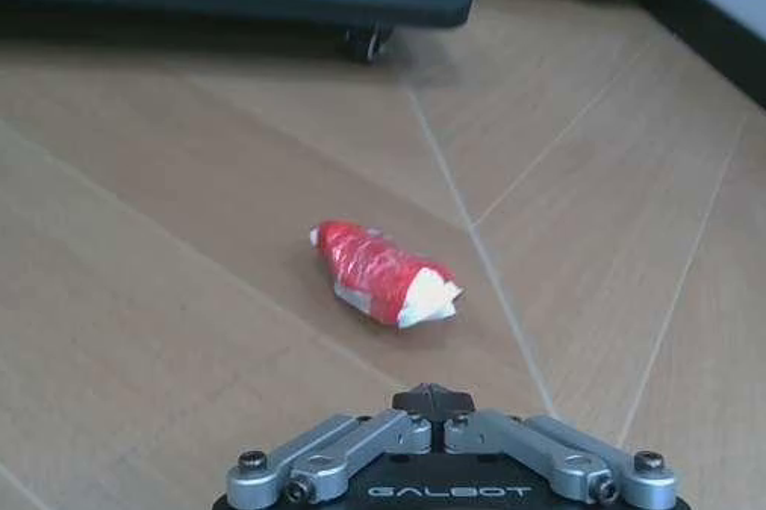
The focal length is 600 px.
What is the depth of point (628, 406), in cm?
34.8
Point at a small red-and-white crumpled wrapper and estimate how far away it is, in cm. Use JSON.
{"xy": [383, 274], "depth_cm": 32.9}
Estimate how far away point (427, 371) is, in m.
0.334
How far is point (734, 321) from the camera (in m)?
0.424
